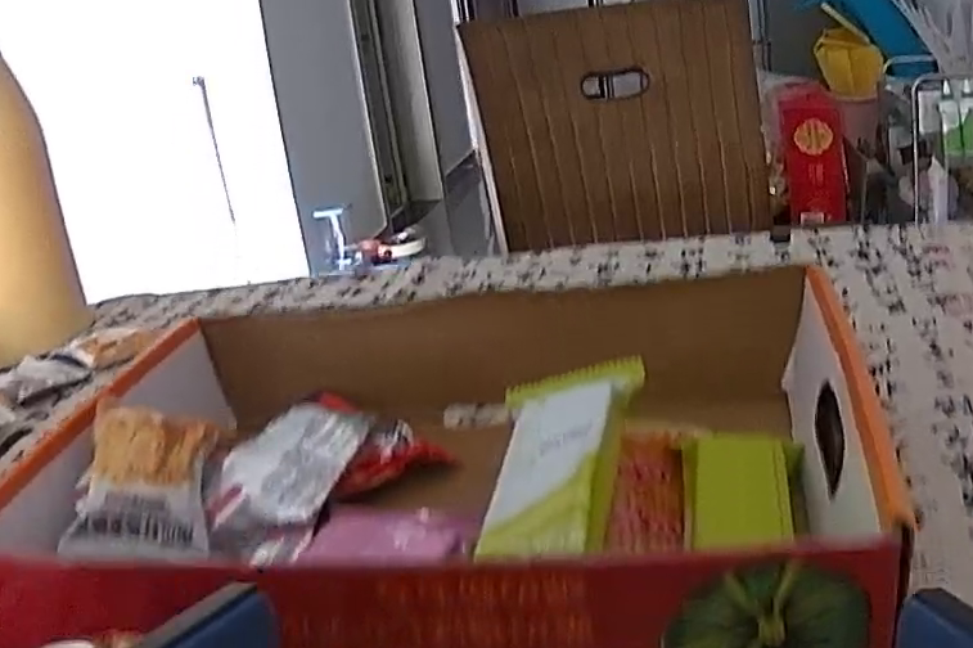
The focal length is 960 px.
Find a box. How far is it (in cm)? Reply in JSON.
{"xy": [618, 117], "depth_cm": 124.4}
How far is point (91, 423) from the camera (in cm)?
38.8
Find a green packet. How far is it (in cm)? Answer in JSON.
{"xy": [554, 489], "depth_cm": 32.2}
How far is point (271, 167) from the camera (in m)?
2.806
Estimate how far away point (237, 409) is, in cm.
50.8
